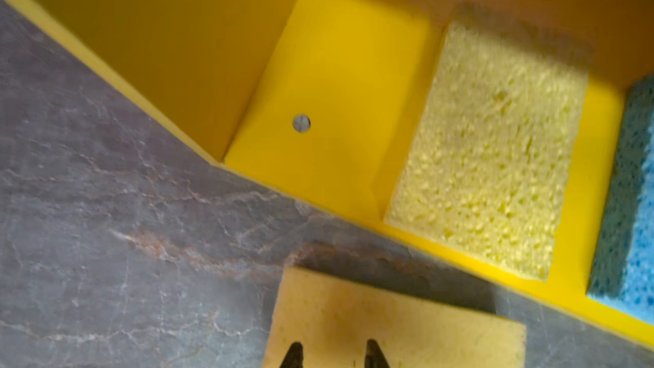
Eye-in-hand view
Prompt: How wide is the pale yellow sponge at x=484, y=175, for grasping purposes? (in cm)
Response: 7.3 centimetres

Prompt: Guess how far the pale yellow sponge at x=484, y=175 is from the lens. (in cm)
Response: 12.3 centimetres

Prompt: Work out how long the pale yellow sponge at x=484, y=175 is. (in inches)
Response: 4.7 inches

